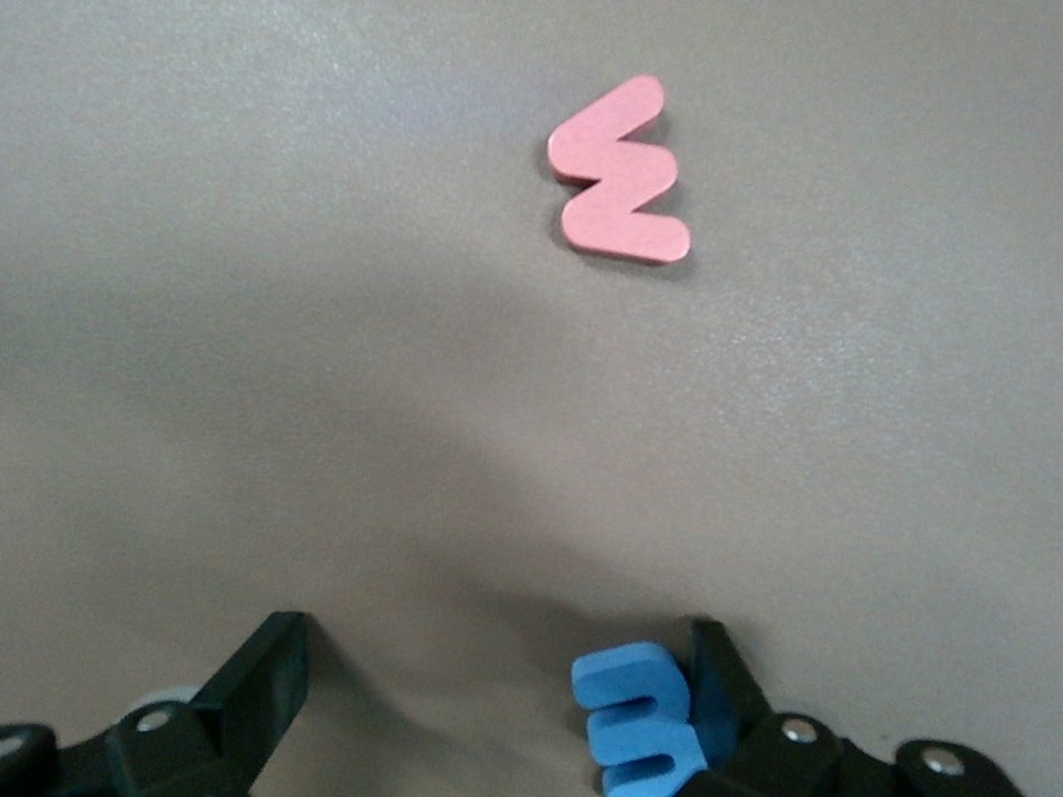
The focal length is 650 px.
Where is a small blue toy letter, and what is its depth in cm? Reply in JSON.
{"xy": [633, 688], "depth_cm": 13.4}
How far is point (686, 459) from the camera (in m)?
0.136
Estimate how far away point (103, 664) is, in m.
0.143
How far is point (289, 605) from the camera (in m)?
0.140
